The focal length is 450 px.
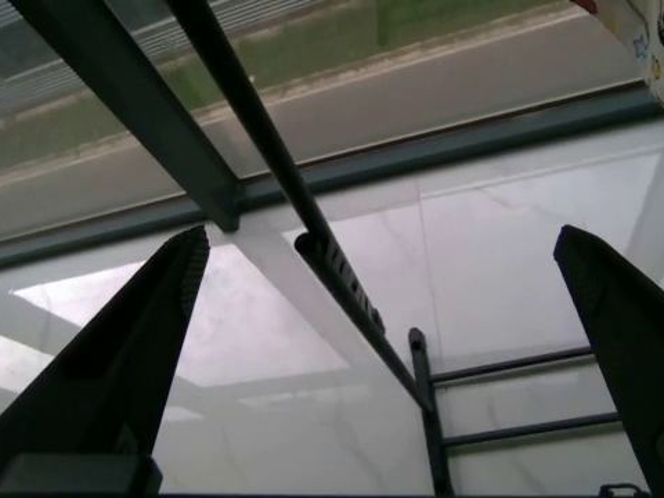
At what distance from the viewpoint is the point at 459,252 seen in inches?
48.98

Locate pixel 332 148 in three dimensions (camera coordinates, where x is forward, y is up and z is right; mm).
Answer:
(1507, 332, 4)

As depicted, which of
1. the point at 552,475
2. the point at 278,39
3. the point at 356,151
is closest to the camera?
the point at 552,475

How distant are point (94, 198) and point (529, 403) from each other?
61.27 inches

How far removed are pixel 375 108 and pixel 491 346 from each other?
0.767 metres

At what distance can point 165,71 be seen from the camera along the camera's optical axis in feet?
4.068

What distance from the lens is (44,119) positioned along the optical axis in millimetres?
1360

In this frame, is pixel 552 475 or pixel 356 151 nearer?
pixel 552 475

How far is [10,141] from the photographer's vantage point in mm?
1427

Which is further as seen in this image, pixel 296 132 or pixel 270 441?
pixel 296 132

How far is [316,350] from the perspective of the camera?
47.64 inches

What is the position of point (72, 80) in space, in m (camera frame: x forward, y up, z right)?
(1.242, 0.458, -0.705)

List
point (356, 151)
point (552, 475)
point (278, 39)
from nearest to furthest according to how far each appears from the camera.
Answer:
point (552, 475) → point (278, 39) → point (356, 151)

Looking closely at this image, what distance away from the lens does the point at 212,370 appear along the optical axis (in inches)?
50.16

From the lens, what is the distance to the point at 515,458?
0.949m

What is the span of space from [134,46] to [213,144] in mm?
405

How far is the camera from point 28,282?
1.736m

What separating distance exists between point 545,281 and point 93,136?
138.0cm

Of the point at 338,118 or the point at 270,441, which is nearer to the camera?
the point at 270,441

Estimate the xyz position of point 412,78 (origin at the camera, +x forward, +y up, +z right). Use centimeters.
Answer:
(128.2, 48.5, 23.2)

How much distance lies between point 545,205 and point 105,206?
151.3 centimetres

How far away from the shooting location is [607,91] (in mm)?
1329

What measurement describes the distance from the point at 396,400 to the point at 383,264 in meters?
0.385
